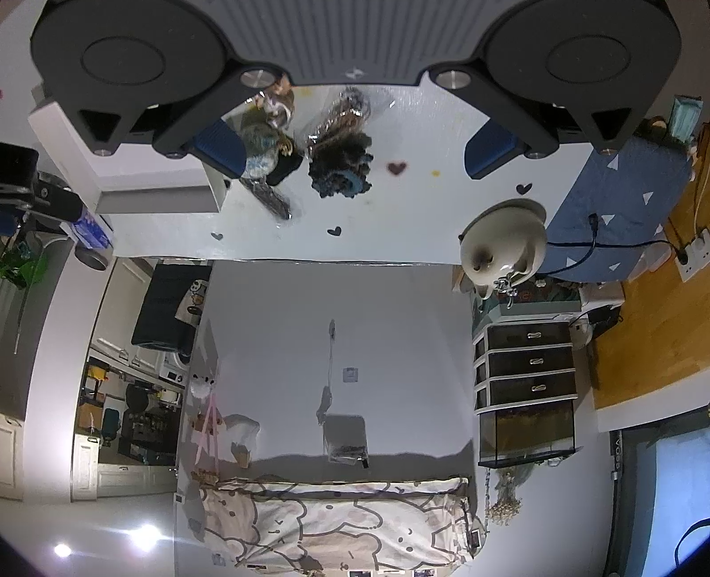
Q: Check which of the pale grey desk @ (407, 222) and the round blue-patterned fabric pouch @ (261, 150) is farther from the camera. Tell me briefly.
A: It would be the pale grey desk.
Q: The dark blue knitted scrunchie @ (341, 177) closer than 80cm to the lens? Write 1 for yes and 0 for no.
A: 1
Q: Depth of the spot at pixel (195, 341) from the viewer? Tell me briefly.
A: 127.0cm from the camera.
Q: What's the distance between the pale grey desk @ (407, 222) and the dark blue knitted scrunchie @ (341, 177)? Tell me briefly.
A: Roughly 20.4cm.
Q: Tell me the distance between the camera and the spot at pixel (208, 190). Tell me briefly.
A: Maybe 53.3cm.
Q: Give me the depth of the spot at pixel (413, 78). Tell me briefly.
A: It's about 6.0cm away.
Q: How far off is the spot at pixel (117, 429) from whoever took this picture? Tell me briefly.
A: 213.6cm.
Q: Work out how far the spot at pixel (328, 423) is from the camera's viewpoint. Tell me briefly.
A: The spot at pixel (328, 423) sits about 108.7cm away.
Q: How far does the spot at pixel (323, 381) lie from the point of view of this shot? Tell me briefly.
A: Looks like 117.5cm.
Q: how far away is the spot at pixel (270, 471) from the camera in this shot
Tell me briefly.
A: Close to 98.2cm.
